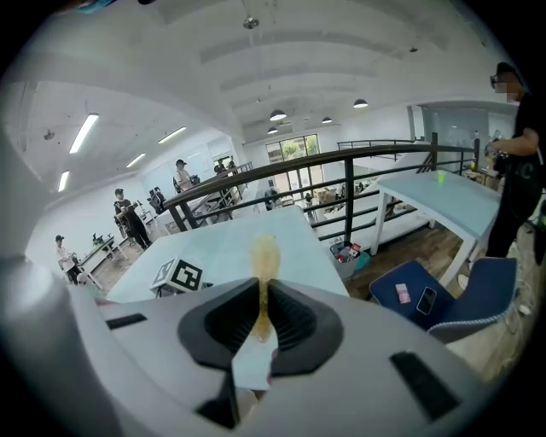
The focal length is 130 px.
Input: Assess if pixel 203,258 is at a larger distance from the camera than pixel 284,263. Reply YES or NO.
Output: YES
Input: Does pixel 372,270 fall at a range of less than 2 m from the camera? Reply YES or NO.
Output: YES
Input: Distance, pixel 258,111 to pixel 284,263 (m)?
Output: 6.29 m
